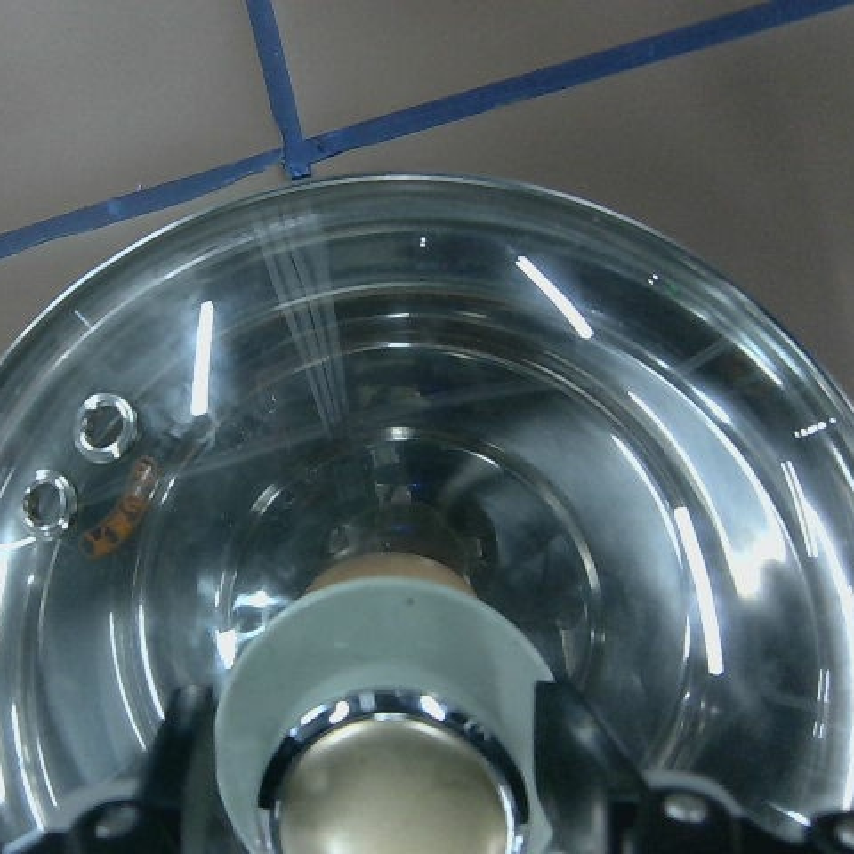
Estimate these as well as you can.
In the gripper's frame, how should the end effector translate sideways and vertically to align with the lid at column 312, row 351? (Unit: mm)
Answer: Aligning the claw with the lid at column 312, row 351 in the tool frame takes 12 mm to the left and 73 mm up.
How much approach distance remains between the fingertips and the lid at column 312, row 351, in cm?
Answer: Roughly 6.6 cm.
